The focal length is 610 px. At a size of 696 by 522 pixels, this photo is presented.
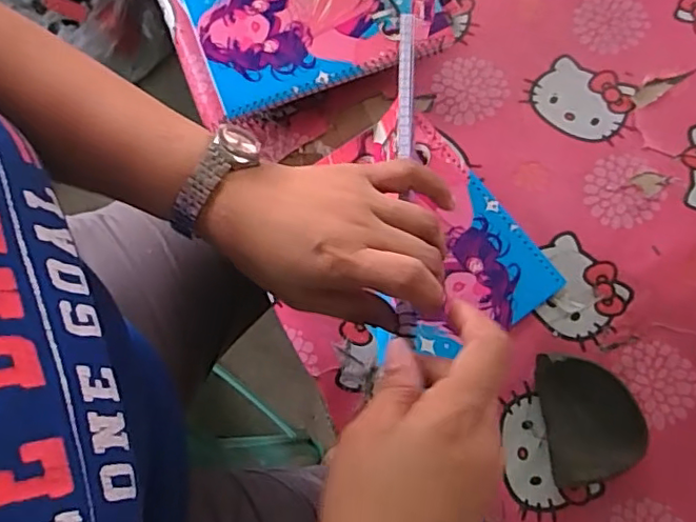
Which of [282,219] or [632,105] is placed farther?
[632,105]

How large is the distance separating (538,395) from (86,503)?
319 millimetres

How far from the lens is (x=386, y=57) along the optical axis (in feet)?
1.632

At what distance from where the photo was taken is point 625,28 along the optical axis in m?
0.539

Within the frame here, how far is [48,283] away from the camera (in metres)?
0.270

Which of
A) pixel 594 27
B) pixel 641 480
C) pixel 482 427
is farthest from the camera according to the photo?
pixel 594 27

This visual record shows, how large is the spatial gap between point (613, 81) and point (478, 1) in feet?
0.456

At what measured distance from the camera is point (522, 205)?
0.493 m

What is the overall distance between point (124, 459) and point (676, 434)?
38.4cm

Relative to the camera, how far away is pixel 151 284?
51.3 centimetres

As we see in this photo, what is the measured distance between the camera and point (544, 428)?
44.5cm

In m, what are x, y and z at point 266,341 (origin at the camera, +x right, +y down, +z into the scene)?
(-0.158, 0.157, 1.182)

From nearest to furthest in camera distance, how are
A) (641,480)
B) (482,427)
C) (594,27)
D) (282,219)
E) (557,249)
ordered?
(482,427), (282,219), (641,480), (557,249), (594,27)

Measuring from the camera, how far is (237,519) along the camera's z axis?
0.455m

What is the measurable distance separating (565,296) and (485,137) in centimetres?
14.8

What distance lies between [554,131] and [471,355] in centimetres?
32.0

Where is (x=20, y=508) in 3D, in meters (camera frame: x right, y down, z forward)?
(-0.117, 0.089, 0.217)

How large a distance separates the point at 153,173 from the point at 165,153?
0.042 ft

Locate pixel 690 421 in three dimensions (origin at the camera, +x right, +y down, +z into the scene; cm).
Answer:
(25.2, 11.8, 44.6)

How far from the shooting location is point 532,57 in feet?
1.741

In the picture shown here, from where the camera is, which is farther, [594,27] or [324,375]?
[594,27]

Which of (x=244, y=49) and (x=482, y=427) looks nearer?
(x=482, y=427)

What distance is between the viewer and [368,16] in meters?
0.505
